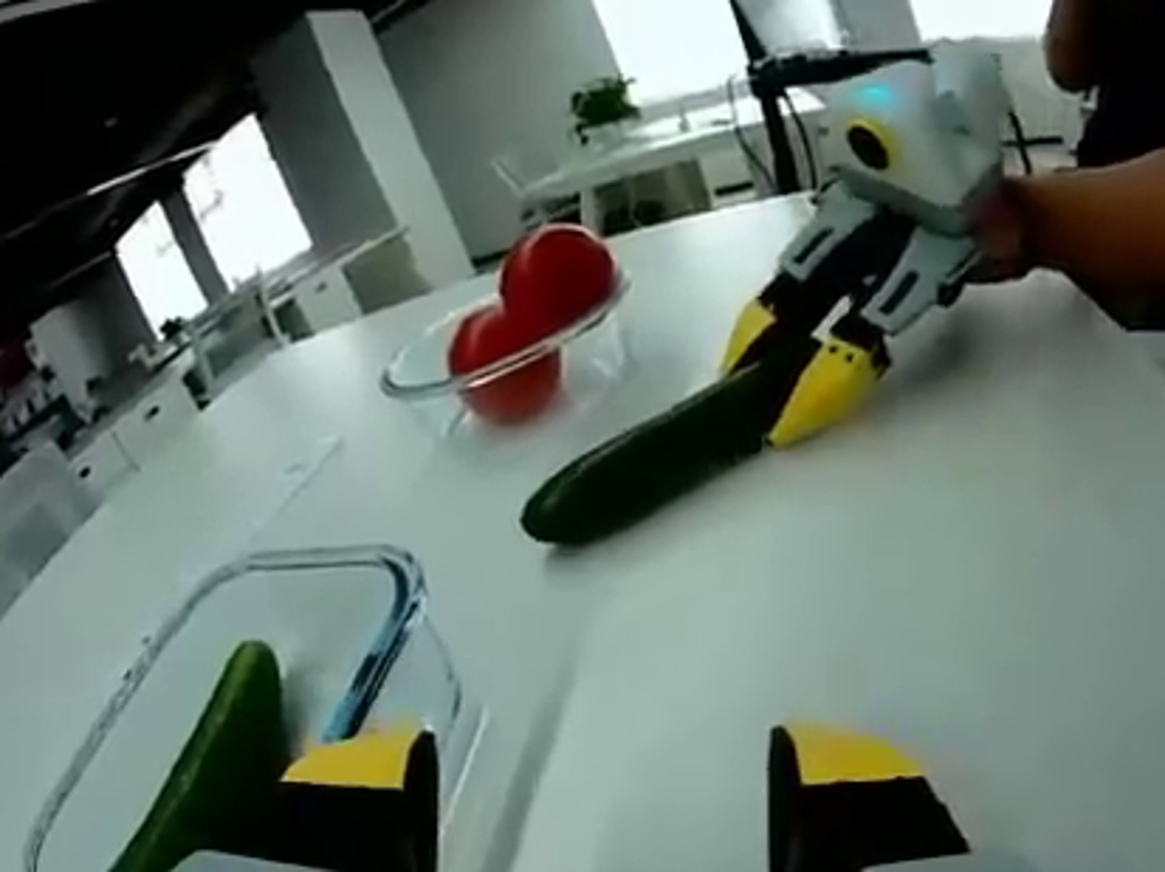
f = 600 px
Operator: width of the tomato @ (559,275)?
Robot: Approximately 6.6 centimeters.
Operator: Do you think the container @ (339,613) or the tomato @ (559,275) is closer to the camera?
Robot: The container.
Operator: Let me check the distance from the container @ (339,613) to the cucumber @ (715,430).
Robot: Approximately 20.3 centimeters.
